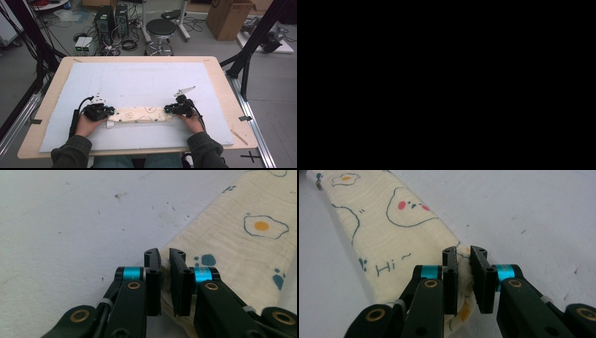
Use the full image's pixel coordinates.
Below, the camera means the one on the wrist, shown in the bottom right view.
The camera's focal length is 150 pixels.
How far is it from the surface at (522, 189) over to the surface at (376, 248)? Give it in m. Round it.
0.14 metres
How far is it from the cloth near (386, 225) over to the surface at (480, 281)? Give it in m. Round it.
0.10 metres
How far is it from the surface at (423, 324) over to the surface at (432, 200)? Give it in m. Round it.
0.13 metres
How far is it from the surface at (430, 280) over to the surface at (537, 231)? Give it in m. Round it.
0.09 metres
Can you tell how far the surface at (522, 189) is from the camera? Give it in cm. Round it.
14 centimetres
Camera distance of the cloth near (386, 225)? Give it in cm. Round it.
14 centimetres
